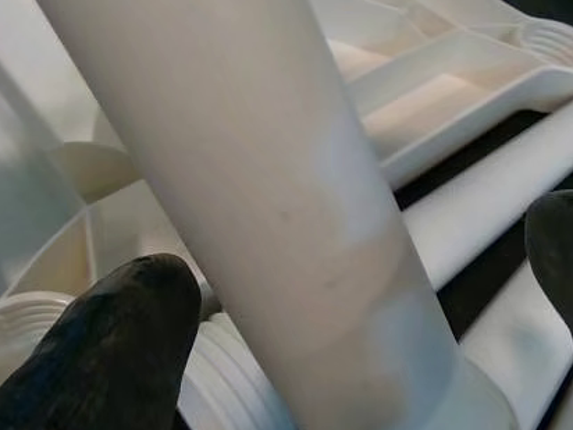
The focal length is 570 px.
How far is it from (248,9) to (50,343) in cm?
4.7

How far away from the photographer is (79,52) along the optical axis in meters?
0.078

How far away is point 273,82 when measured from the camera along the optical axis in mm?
72

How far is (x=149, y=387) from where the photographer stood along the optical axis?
0.079 metres

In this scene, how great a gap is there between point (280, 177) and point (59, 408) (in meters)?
0.038

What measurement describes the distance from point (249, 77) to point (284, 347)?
4.2 cm

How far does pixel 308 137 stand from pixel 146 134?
0.022 meters

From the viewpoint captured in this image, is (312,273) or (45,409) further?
(312,273)

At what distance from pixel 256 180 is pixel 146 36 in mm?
23

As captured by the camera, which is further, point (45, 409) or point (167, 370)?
point (167, 370)

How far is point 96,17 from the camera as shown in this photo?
7.2 cm

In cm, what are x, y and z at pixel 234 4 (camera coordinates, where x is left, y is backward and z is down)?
(0.6, -6.7, -2.6)

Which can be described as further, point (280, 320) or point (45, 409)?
point (280, 320)

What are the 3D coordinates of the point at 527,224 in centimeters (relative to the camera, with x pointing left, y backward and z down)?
(-4.3, -9.9, 0.2)

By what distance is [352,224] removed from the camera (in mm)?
83

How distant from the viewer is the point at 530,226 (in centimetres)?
9.7

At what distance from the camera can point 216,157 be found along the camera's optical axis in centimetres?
7.4

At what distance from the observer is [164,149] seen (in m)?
0.077

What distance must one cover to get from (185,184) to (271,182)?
0.012m

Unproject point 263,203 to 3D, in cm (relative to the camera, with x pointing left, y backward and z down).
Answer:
(0.3, -7.9, -0.2)

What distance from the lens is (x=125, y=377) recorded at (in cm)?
7.4
